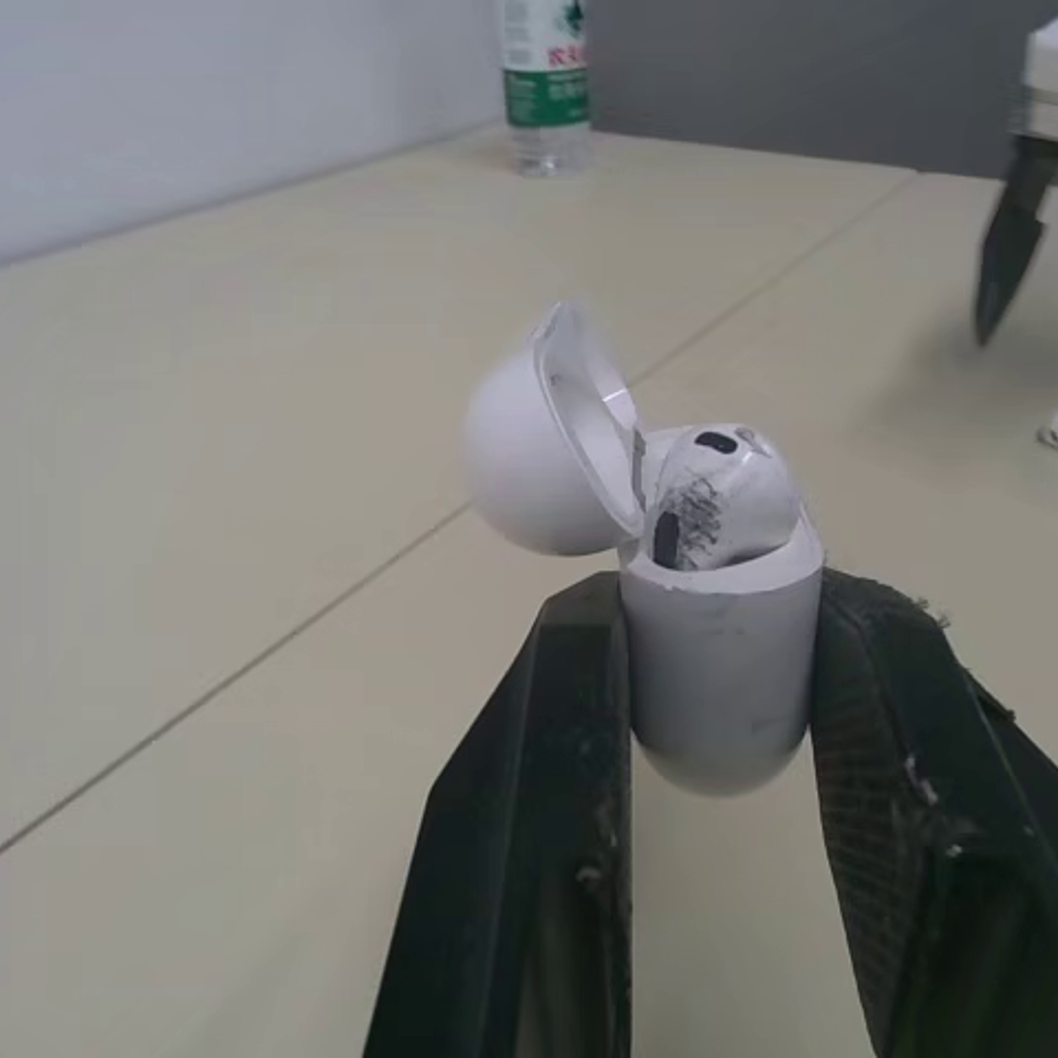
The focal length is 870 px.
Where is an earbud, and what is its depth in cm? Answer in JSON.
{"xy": [726, 508], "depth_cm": 7.8}
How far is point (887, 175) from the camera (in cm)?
66.4
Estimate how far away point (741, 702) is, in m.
0.083
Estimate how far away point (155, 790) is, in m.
0.215
